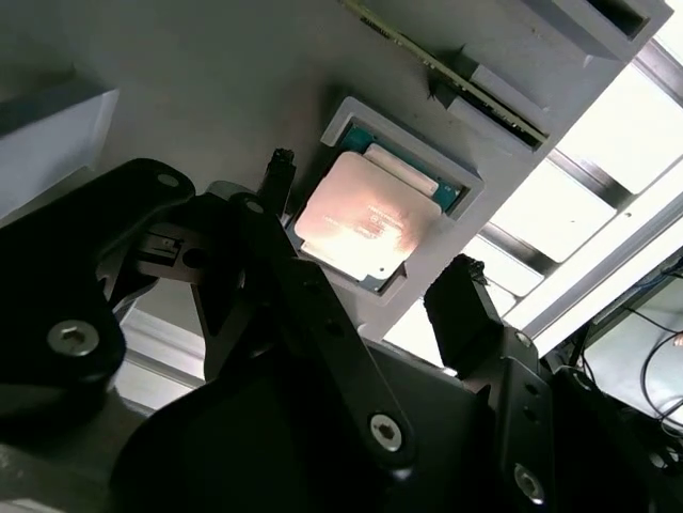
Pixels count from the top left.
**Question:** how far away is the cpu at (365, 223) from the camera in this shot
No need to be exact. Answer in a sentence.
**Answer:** Measured from the camera, the cpu at (365, 223) is 153 mm away.

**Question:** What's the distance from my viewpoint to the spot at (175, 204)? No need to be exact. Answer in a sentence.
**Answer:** The camera is separated from the spot at (175, 204) by 96 mm.

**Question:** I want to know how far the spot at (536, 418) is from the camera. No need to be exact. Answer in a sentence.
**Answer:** Relative to the camera, the spot at (536, 418) sits at a depth of 83 mm.

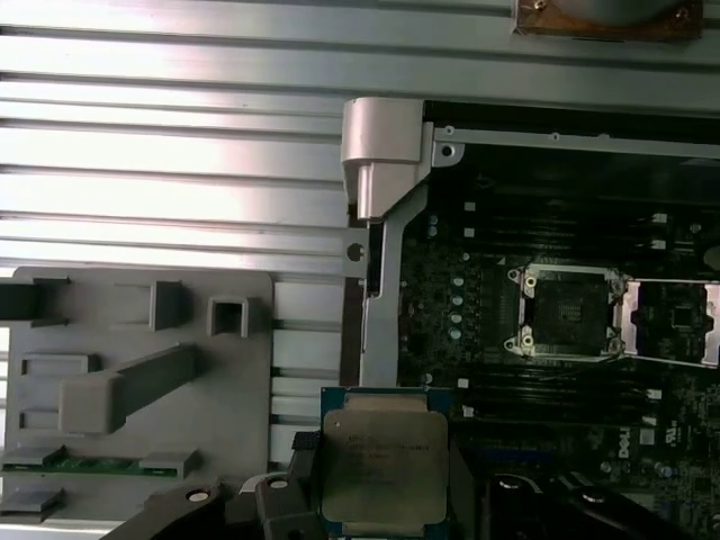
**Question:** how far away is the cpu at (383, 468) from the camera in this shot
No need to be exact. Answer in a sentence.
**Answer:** Measured from the camera, the cpu at (383, 468) is 150 mm away.

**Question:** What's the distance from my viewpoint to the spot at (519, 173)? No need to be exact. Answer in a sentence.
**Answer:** The camera is separated from the spot at (519, 173) by 280 mm.

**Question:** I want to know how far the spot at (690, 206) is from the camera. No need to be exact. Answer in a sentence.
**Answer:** Relative to the camera, the spot at (690, 206) sits at a depth of 353 mm.

